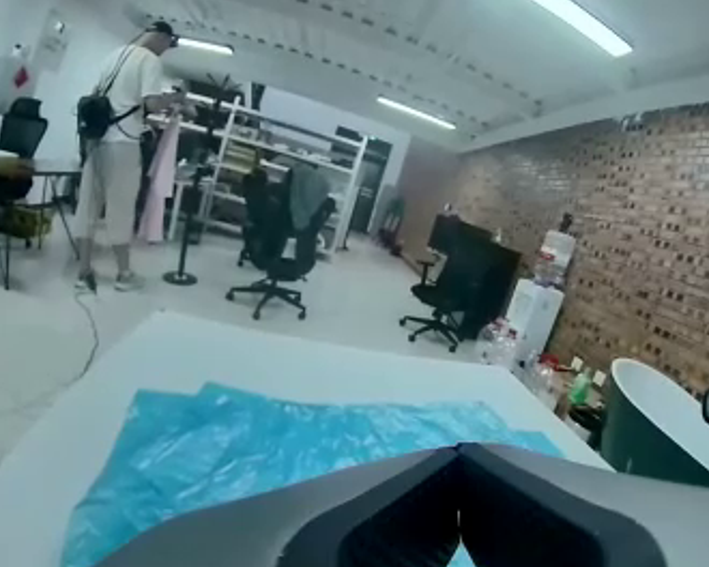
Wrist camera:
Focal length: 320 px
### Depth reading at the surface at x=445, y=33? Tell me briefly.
The surface at x=445, y=33 is at a depth of 249 cm.

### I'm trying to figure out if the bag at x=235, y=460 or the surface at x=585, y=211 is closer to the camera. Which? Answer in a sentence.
In the comparison between the bag at x=235, y=460 and the surface at x=585, y=211, the closer to the camera is the bag at x=235, y=460.

